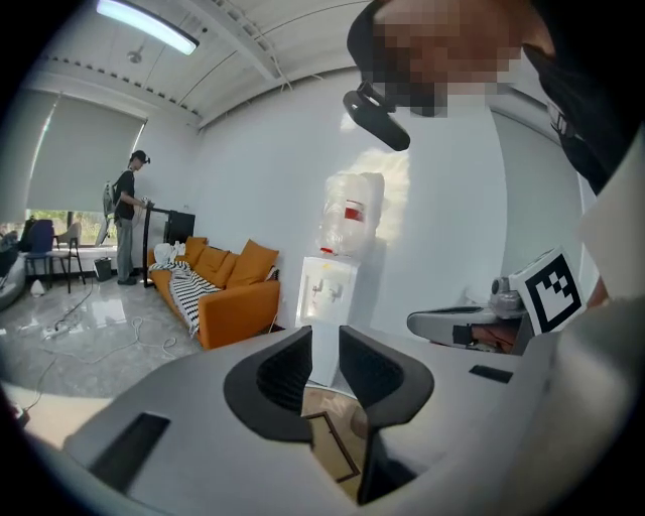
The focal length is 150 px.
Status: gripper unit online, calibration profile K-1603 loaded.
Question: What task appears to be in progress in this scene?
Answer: No specific manipulation task is evident, as the gripper is empty and faces a room with a water dispenser and a sofa.

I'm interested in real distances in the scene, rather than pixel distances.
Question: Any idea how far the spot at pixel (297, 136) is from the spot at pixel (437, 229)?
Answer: About 1.412m apart.

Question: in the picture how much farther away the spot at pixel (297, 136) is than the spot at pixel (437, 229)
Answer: The gap is 0.357m.

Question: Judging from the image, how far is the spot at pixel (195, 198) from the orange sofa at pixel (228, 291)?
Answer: Close to 2.126m.

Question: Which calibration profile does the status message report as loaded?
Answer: The loaded calibration profile is K-1603.

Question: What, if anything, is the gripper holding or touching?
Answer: Nothing

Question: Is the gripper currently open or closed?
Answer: Open

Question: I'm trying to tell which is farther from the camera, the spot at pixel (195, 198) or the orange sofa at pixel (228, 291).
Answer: I think the spot at pixel (195, 198).

